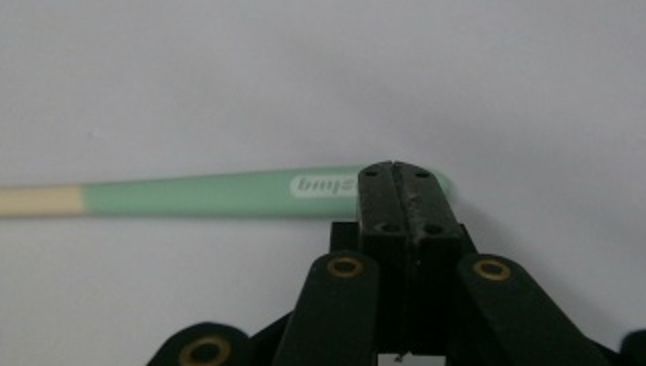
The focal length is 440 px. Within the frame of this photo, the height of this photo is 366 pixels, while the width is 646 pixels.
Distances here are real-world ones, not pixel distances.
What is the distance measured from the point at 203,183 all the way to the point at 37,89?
0.255ft

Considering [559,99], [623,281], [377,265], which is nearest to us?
[377,265]

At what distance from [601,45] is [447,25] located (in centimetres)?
5.4

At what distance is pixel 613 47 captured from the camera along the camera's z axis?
0.14 meters

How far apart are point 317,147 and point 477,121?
0.172ft

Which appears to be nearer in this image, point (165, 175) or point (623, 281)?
point (623, 281)

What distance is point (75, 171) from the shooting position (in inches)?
5.75

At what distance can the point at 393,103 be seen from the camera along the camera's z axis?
14.3 centimetres

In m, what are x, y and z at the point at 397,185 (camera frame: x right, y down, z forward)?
(0.016, 0.000, 0.092)

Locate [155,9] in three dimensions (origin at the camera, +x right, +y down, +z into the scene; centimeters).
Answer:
(-6.5, -6.8, 17.0)

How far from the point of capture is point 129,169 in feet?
0.47

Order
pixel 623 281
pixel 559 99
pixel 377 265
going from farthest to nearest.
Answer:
pixel 559 99, pixel 623 281, pixel 377 265

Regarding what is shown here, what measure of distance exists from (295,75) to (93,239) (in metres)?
0.08

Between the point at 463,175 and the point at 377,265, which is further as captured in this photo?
the point at 463,175

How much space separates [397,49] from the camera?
0.496 ft

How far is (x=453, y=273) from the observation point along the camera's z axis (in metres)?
0.07

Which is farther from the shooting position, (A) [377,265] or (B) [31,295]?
(B) [31,295]

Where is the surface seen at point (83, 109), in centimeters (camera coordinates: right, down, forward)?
(-8.3, -2.6, 15.5)

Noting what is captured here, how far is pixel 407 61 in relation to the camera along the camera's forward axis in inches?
5.85

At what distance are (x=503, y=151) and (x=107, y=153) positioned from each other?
12.8 centimetres

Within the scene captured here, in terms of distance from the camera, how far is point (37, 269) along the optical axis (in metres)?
0.14

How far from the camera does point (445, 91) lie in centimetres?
14.3

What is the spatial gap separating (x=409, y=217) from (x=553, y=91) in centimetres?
9.2
